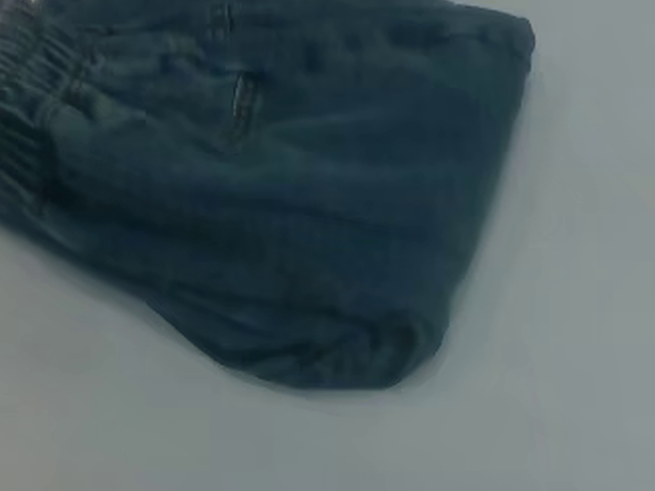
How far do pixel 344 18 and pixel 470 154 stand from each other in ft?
0.386

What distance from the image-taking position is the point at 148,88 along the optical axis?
0.621m

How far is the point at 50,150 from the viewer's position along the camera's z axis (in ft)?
1.929

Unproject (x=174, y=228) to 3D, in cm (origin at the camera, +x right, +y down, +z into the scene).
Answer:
(-6.9, -0.8, 55.9)

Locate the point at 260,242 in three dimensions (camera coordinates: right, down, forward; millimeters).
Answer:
(-30, -1, 552)

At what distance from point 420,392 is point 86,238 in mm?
169

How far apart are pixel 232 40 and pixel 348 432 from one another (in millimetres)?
232

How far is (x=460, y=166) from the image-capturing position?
58.5cm

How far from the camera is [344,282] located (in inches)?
21.06

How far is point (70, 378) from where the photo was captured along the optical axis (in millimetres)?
543

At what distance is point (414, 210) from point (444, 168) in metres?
0.032

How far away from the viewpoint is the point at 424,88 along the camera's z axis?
0.623 metres

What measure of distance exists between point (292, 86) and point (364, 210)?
9.5 cm

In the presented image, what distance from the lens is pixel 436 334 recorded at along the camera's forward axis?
0.516 meters

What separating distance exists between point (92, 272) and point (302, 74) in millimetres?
152

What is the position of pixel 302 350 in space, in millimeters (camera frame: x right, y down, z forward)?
(-11, 44, 513)

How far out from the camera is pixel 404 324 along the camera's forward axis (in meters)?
0.518

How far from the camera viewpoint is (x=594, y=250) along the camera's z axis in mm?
593
